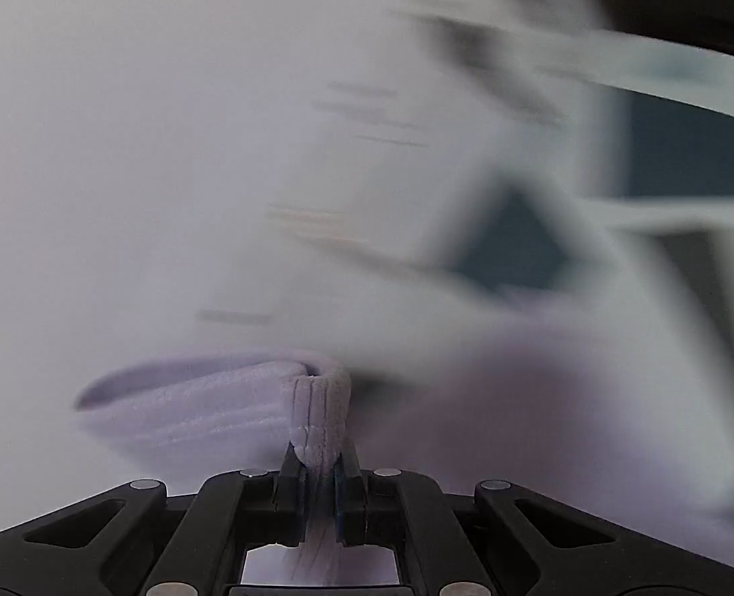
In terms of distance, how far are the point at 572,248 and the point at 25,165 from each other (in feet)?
1.095

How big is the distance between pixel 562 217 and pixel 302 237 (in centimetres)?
17.8

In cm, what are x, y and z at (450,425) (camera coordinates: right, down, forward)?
(5.6, 8.3, 32.0)

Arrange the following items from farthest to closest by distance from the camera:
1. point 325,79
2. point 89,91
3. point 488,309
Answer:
point 488,309 → point 325,79 → point 89,91

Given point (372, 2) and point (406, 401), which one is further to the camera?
point (406, 401)

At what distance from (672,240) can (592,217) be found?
2.49 inches

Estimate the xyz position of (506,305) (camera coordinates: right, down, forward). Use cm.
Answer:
(9.5, 0.4, 33.0)

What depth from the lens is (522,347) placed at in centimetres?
30.6

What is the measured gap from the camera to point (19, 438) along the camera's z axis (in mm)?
273

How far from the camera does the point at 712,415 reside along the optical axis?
0.660 feet

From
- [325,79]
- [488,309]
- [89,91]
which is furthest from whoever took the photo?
[488,309]

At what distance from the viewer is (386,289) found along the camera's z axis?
345mm

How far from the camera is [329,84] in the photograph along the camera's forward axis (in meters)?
0.271

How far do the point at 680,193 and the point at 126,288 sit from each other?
0.344 m

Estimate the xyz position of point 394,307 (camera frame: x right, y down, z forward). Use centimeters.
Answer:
(1.9, 0.6, 35.5)

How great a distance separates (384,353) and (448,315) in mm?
55

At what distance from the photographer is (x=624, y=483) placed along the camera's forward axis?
0.723 feet

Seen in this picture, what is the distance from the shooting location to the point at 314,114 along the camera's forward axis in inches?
10.82

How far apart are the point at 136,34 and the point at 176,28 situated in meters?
0.022

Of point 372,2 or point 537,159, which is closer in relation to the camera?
point 372,2

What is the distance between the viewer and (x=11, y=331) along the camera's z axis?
246 millimetres

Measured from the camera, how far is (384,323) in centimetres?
35.8
